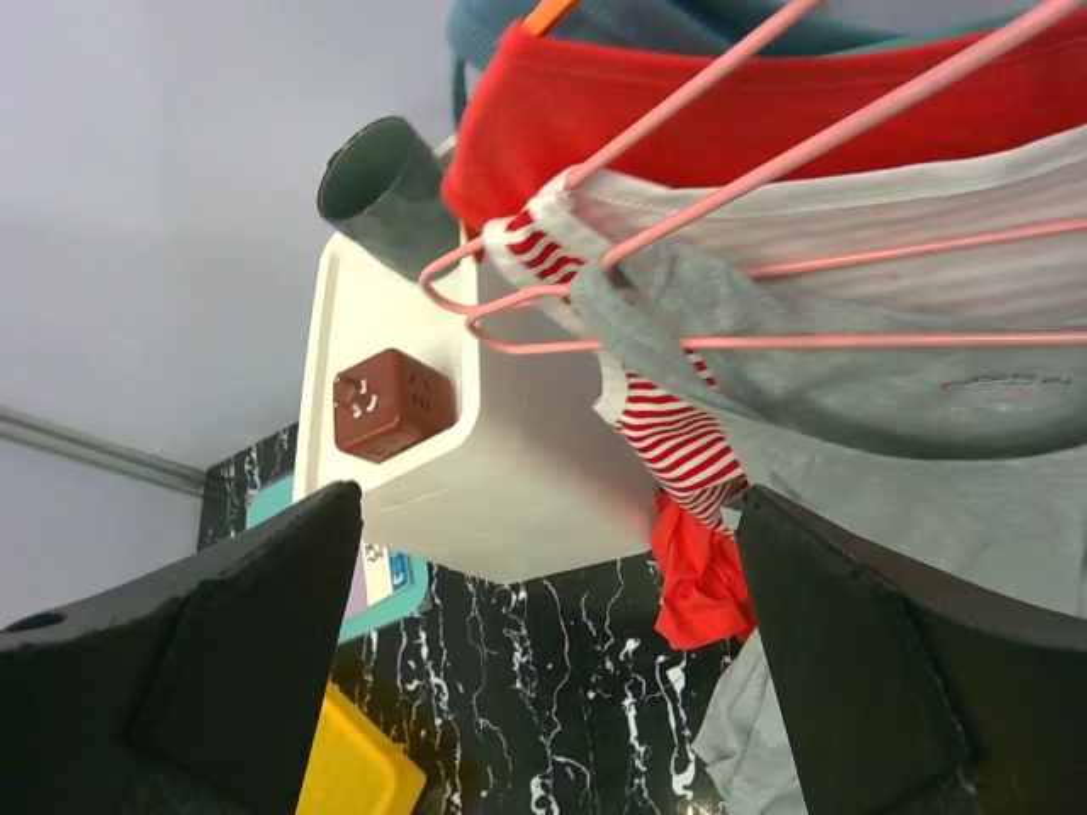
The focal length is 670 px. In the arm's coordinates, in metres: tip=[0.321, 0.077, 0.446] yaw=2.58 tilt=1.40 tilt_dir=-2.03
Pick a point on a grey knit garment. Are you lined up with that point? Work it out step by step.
Grey knit garment: at (945, 454)
Spot straight below the gripper: (865, 688)
Error right in the image ≈ 0.084 m
Error up in the image ≈ 0.054 m
Image right, in the arm's axes = (cos(yaw), sin(yaw)) = (cos(2.58), sin(2.58)) = (-0.846, 0.533)
Image up, in the arm's axes = (-sin(yaw), cos(yaw)) = (-0.533, -0.846)
Move = error right × image right + error up × image up = 0.084 × (-0.846, 0.533) + 0.054 × (-0.533, -0.846) = (-0.100, -0.001) m
Target = tip + move = (0.321, 0.077) + (-0.100, -0.001) = (0.221, 0.076) m
Distance to move = √((-0.100)² + (-0.001)²) = 0.100 m
Lined up (within 0.02 m)? 0.100 ≥ 0.02, so no
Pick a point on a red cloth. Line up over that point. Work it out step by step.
Red cloth: at (552, 101)
Spot straight below the gripper: (865, 688)
Error right in the image ≈ 0.011 m (measured parallel to the ground, though from here the point appears left of the landing spot)
Error up in the image ≈ 0.118 m
Image right, in the arm's axes = (cos(yaw), sin(yaw)) = (cos(2.58), sin(2.58)) = (-0.846, 0.533)
Image up, in the arm's axes = (-sin(yaw), cos(yaw)) = (-0.533, -0.846)
Move = error right × image right + error up × image up = 0.011 × (-0.846, 0.533) + 0.118 × (-0.533, -0.846) = (-0.072, -0.094) m
Target = tip + move = (0.321, 0.077) + (-0.072, -0.094) = (0.249, -0.017) m
Distance to move = √((-0.072)² + (-0.094)²) = 0.118 m
Lined up to begin with (within 0.02 m)? 0.118 ≥ 0.02, so no
